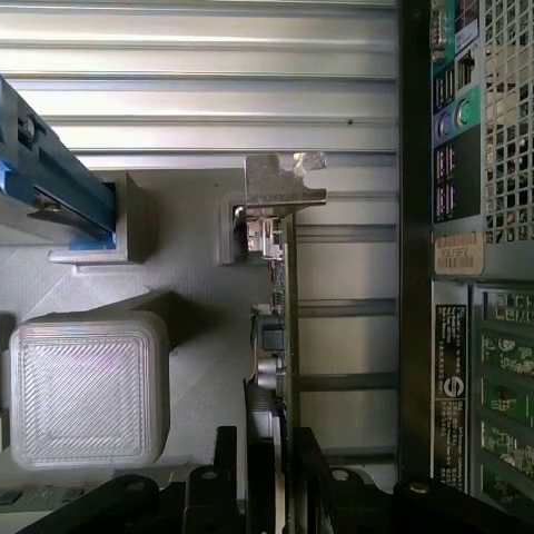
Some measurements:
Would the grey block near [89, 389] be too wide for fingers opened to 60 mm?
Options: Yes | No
No
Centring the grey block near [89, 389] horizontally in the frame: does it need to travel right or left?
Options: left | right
right
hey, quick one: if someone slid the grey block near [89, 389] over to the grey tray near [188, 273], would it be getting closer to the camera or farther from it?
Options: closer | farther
farther
